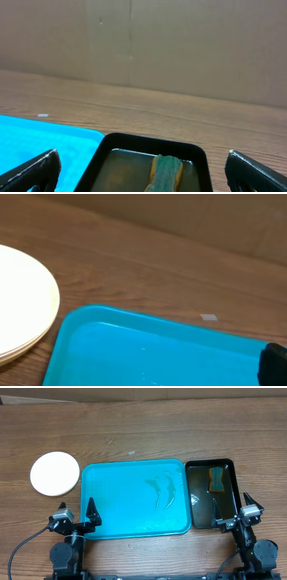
Question: Q: how far are the fingertips from the tray seen at (132, 358)?
Answer: It's 220 millimetres.

